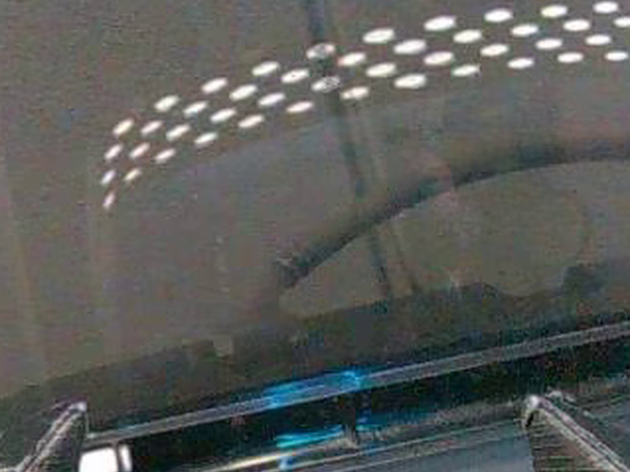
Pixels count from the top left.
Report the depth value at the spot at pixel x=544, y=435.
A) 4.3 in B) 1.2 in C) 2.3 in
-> A
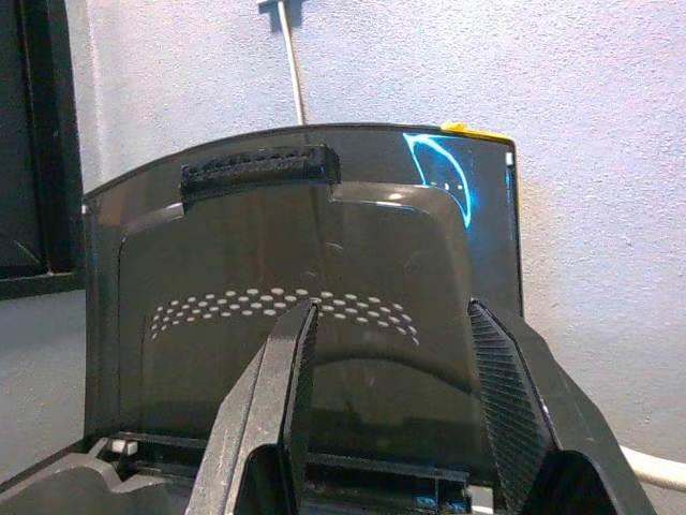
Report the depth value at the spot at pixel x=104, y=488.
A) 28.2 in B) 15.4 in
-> B
